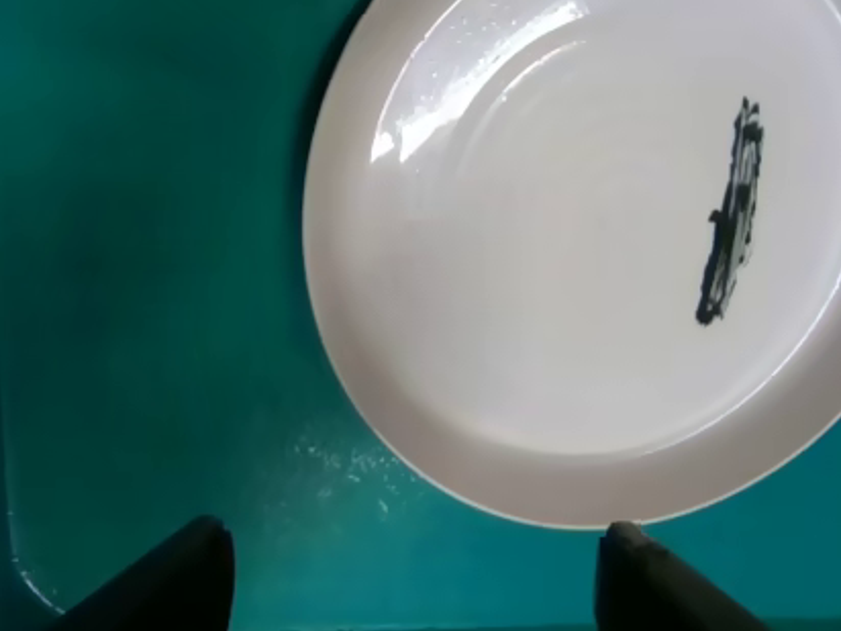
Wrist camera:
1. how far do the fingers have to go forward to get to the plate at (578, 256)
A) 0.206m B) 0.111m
B)
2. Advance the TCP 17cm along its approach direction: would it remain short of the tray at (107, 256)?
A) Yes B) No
B)
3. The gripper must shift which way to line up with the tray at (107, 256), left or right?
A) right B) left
B)
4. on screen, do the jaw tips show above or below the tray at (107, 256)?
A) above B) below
B)
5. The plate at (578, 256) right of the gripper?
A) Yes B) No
A)
